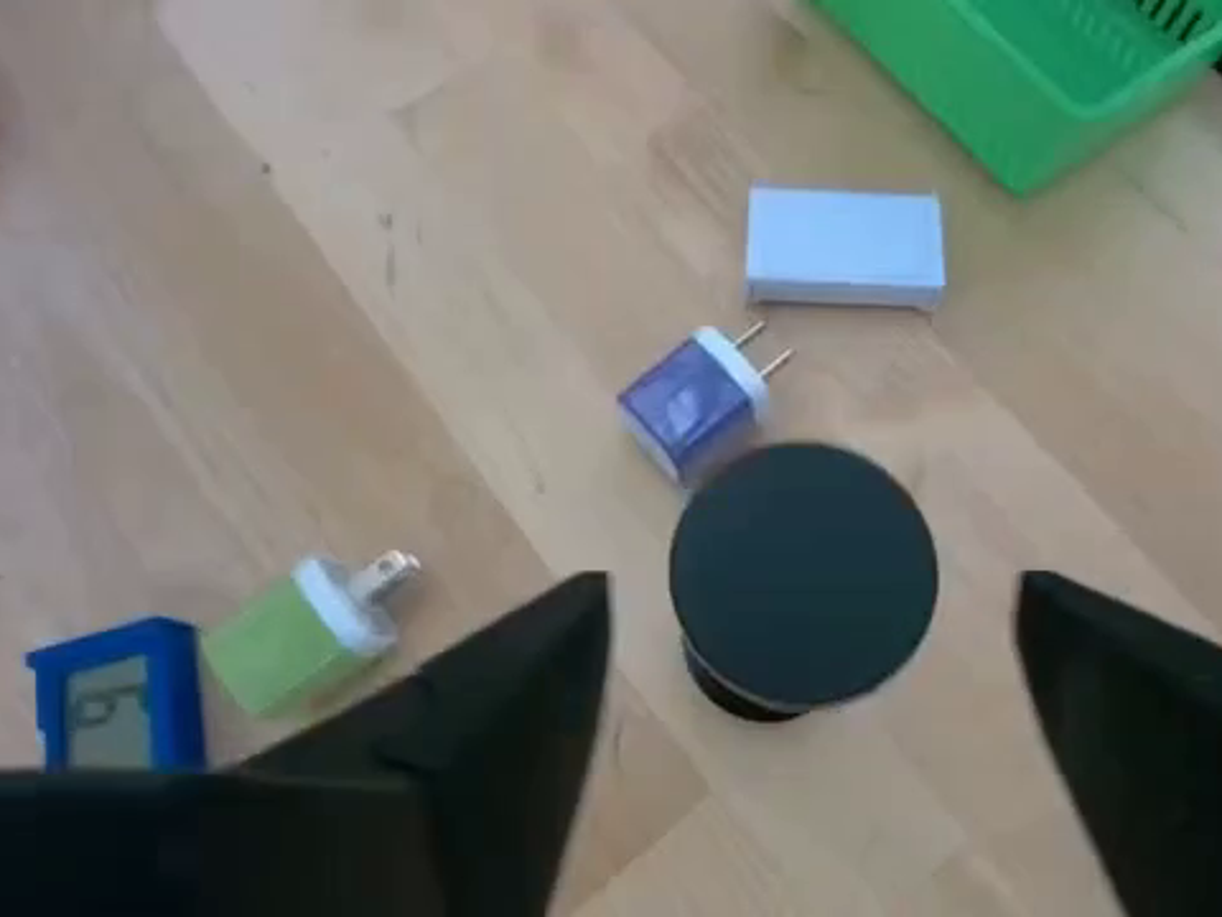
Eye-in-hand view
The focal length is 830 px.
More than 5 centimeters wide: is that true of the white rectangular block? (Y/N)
N
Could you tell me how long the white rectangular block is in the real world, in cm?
6.1 centimeters
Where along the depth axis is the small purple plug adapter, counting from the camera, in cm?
22.7 centimeters
